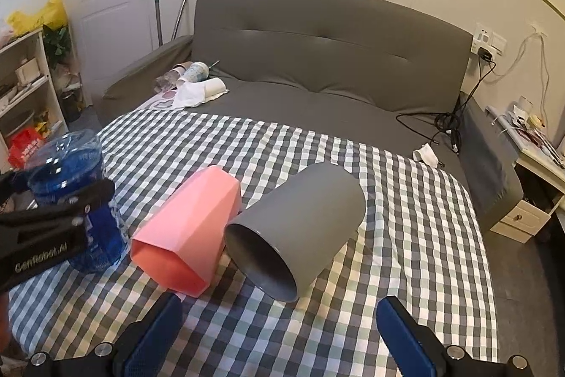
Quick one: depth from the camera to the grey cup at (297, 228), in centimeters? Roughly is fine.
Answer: about 16 cm
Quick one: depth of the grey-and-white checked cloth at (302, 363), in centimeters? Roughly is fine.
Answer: about 17 cm
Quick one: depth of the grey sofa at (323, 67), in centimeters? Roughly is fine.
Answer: about 87 cm
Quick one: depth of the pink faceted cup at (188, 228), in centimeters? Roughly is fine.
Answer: about 16 cm
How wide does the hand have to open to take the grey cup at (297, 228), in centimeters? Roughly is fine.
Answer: about 7 cm
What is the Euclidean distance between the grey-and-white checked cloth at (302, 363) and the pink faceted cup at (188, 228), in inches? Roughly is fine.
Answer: about 5 in
